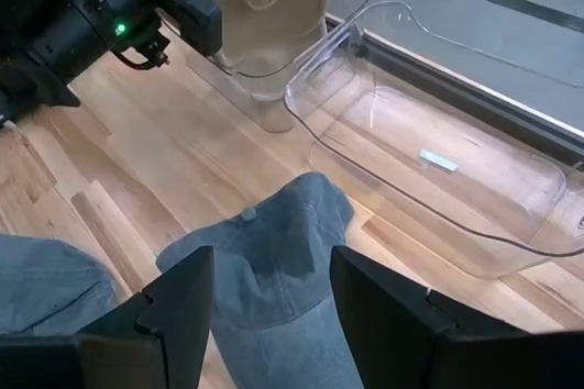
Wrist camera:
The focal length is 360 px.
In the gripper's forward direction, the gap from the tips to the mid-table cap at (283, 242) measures 22 cm.
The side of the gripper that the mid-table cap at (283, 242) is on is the right.
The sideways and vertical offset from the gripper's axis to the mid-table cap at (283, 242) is 3 cm right and 11 cm down.
